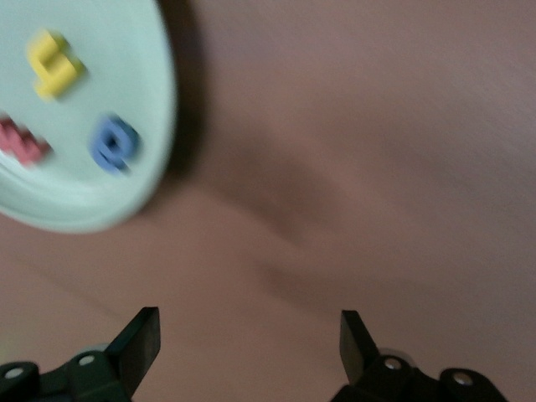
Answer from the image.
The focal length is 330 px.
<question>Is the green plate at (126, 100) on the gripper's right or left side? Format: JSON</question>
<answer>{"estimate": "left"}</answer>
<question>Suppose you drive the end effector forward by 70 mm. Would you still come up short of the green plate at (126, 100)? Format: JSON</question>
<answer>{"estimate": false}</answer>
